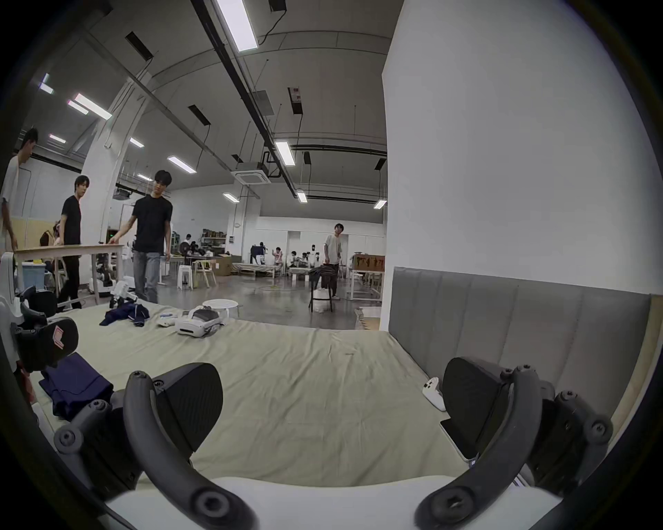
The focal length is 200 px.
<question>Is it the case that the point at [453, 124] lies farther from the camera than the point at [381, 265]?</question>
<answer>nope</answer>
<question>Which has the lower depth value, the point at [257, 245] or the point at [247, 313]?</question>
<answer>the point at [247, 313]</answer>
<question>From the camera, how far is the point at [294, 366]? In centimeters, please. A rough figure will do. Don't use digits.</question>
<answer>sixty-three centimetres</answer>
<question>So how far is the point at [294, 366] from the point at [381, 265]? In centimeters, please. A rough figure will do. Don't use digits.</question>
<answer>three hundred ninety-three centimetres</answer>
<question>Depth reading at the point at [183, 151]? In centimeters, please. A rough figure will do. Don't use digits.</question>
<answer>five hundred sixteen centimetres</answer>
